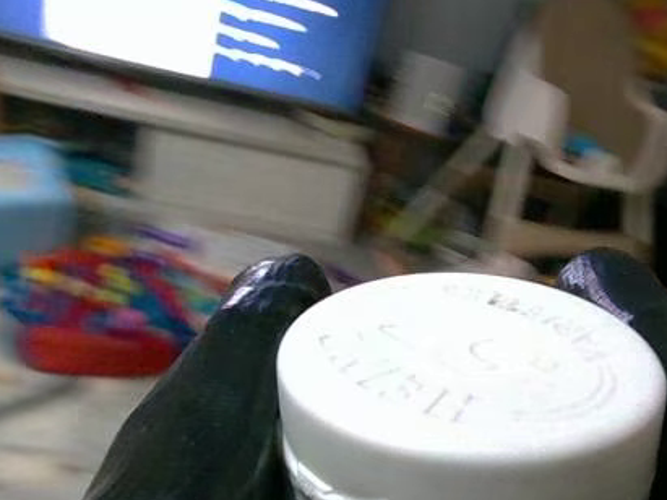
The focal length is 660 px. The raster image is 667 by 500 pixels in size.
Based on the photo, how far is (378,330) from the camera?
6.6 centimetres

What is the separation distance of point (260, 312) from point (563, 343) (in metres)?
0.03

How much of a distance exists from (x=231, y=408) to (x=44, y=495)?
3.418 feet

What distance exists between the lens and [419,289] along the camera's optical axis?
0.07 metres

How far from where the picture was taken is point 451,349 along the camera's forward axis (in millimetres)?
63

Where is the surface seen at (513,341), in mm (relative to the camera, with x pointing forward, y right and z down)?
(63, 18, 9)

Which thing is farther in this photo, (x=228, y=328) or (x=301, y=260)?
(x=301, y=260)

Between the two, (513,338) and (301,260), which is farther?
(301,260)

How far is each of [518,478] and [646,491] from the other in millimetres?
14

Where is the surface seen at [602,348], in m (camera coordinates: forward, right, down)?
(0.061, 0.026, 0.010)

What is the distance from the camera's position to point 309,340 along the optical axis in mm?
65

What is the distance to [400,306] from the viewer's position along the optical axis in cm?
7.0

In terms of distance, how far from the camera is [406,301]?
0.231ft

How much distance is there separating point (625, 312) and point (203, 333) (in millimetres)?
49

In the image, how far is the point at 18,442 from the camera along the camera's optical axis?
102.2 cm

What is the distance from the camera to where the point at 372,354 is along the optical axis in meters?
0.06
